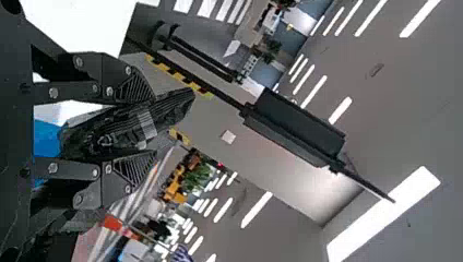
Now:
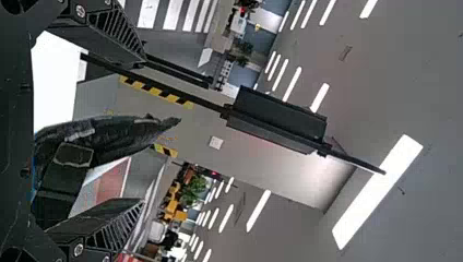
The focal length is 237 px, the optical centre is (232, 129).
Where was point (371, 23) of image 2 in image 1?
[410, 44]
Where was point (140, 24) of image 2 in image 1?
[176, 7]
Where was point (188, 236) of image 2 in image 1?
[183, 219]
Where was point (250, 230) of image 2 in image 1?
[245, 227]
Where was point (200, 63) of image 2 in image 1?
[226, 54]
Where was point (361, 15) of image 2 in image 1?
[401, 35]
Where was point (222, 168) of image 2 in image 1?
[230, 163]
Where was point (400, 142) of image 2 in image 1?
[416, 173]
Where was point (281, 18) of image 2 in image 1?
[315, 21]
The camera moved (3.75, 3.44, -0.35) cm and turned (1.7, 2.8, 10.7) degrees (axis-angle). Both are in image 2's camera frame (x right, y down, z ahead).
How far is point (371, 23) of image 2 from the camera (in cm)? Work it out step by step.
Same point in image 1: (410, 44)
Lens distortion: small
With the camera's turn undone = (410, 44) rotated by (-1.7, -2.8, -10.7) degrees = (374, 25)
Shift in x = 374 − 371 = 3 px, too small to triangulate
Depth by eye ≈ 339.0 cm
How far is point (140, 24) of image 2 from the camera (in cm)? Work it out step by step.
Same point in image 1: (176, 7)
Lens distortion: small
With the camera's turn undone = (176, 7) rotated by (-1.7, -2.8, -10.7) degrees = (143, 27)
Shift in x = 143 − 140 = 3 px, too small to triangulate
Depth by eye ≈ 232.4 cm
